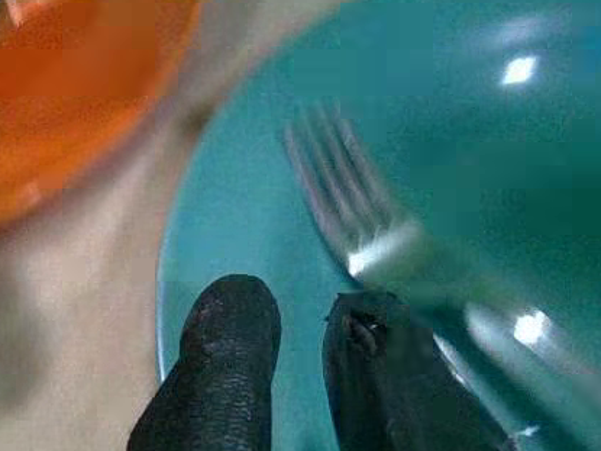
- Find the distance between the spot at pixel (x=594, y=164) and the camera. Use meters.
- 0.169 m.
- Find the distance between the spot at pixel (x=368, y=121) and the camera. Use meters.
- 0.169 m.
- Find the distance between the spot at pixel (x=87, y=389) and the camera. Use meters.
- 0.154 m.
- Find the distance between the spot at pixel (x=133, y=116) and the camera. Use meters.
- 0.191 m.
